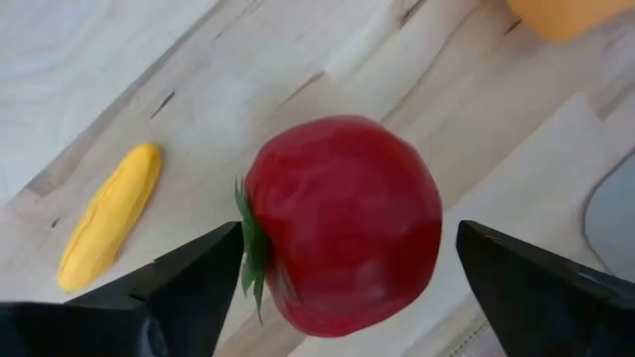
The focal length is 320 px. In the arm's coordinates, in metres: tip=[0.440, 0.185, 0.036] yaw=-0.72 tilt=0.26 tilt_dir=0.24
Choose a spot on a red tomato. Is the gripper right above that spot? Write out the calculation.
Red tomato: at (341, 223)
Where the gripper would land: (350, 237)
Error right in the picture ≈ -0.010 m
Error up in the picture ≈ 0.013 m
Picture right, in the arm's axes = (cos(yaw), sin(yaw)) = (cos(-0.72), sin(-0.72)) = (0.752, -0.659)
Picture up, in the arm's axes = (-sin(yaw), cos(yaw)) = (0.659, 0.752)
Move = error right × picture right + error up × picture up = -0.010 × (0.752, -0.659) + 0.013 × (0.659, 0.752) = (0.001, 0.016) m
New position = tip + move = (0.440, 0.185) + (0.001, 0.016) = (0.441, 0.201) m
Distance to move = √(0.001² + 0.016²) = 0.016 m
Lined up (within 0.02 m)? 0.016 < 0.02, so yes
